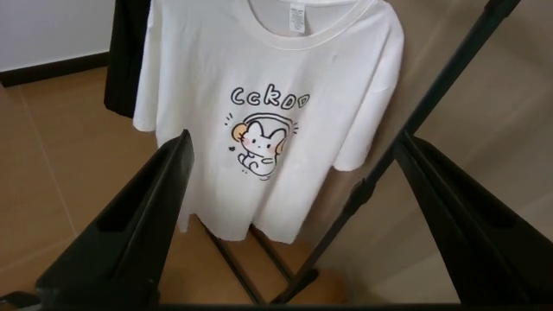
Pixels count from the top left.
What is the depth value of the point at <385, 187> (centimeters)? 80.9
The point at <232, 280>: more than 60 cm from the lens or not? Yes
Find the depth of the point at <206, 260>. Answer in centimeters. 112.6
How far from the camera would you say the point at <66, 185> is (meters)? 1.201
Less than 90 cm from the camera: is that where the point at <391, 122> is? Yes
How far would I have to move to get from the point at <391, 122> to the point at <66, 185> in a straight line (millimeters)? 1327
